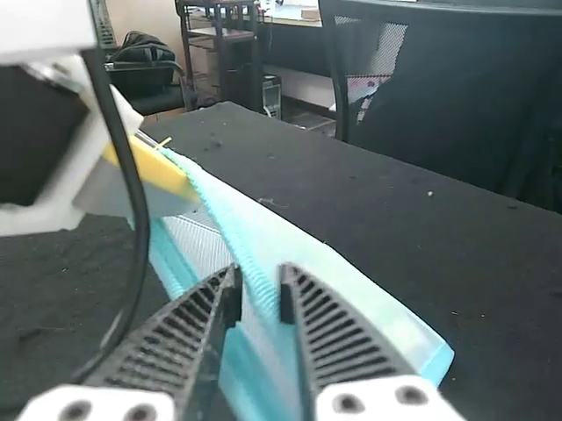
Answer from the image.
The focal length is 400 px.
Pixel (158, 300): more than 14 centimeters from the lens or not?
yes

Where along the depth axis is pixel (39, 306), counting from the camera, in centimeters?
32.2

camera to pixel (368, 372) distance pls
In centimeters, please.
8.4

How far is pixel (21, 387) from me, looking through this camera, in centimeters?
26.1

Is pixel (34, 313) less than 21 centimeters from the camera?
no

